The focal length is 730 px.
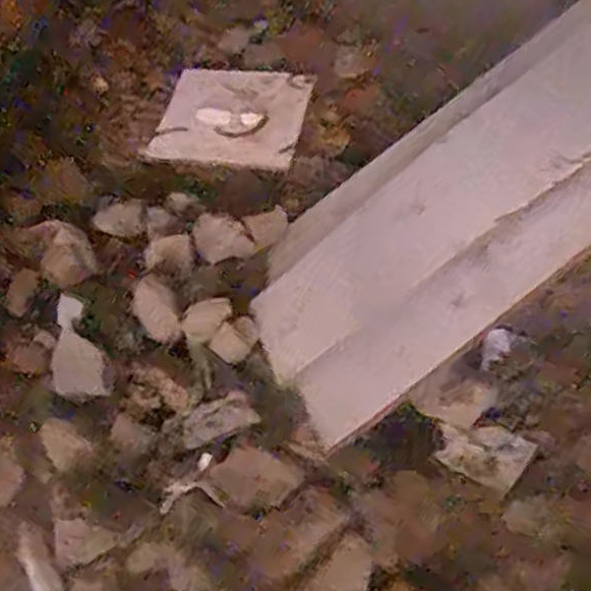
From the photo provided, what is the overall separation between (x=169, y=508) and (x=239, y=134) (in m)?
0.47

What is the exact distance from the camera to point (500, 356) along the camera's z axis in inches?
24.24

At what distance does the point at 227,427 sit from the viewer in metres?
0.55

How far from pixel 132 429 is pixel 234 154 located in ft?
1.25

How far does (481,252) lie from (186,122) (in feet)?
1.48

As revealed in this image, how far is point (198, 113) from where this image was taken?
0.87 m

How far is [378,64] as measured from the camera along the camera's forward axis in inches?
34.84

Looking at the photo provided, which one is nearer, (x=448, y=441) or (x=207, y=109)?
(x=448, y=441)

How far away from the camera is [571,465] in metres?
0.56

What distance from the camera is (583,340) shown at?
0.63m

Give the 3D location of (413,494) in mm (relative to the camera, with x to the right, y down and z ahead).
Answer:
(83, 144, 533)

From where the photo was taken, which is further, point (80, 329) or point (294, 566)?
point (80, 329)

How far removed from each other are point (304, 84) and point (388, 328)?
40.5cm

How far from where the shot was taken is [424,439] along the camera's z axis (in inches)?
22.40

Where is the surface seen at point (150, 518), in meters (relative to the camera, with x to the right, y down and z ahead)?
(-0.104, 0.159, 0.505)

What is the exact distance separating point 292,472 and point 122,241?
32.9 centimetres

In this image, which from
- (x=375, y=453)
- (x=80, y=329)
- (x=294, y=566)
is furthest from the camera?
(x=80, y=329)

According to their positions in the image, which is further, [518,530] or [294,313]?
[294,313]

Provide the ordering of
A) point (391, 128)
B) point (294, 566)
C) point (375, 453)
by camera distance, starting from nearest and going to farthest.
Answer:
point (294, 566), point (375, 453), point (391, 128)

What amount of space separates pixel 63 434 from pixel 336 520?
0.22 m

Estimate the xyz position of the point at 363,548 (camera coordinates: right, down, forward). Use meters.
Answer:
(0.044, 0.167, 0.482)

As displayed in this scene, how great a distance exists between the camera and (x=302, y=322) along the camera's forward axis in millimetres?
607

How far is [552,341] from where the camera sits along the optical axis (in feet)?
2.06
